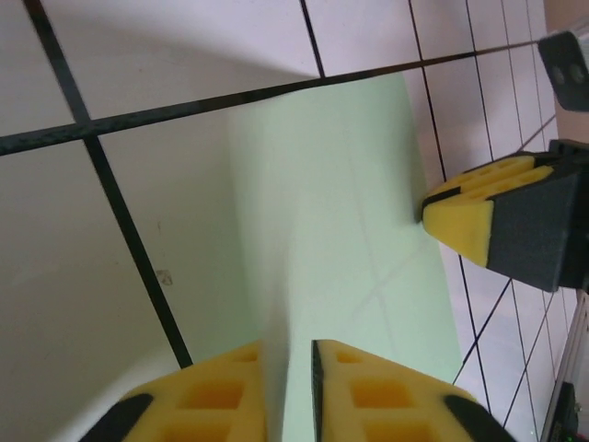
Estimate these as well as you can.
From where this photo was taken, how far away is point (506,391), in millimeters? 315 millimeters, roughly.
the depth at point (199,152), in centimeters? 11.4 centimeters from the camera.
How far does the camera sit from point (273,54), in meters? Point (273,54) sits about 0.137 meters away.
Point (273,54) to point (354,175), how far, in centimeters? About 6.4 centimeters apart.
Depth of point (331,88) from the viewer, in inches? Looks like 6.3 inches.
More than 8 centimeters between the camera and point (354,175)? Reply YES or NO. YES
